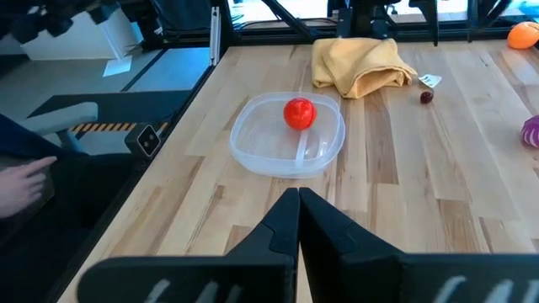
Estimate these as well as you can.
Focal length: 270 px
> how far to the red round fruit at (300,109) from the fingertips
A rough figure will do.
36 cm.
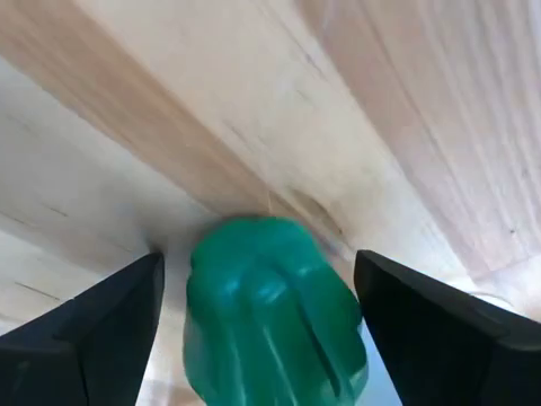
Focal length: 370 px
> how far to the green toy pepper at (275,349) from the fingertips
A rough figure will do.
3 cm.
